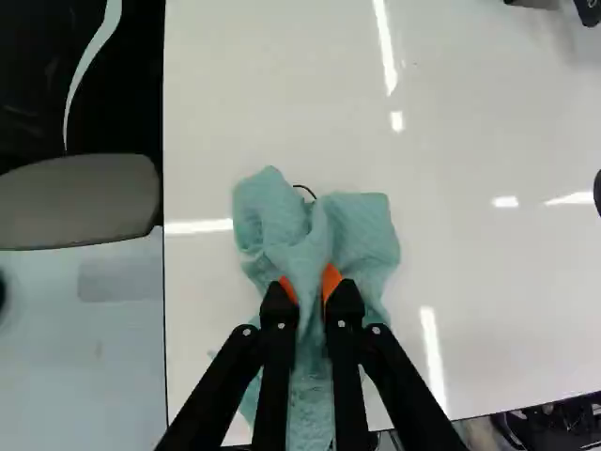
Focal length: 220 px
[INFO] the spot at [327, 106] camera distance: 0.245 m
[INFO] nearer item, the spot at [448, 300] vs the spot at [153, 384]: the spot at [448, 300]
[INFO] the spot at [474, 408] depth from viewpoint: 0.203 m
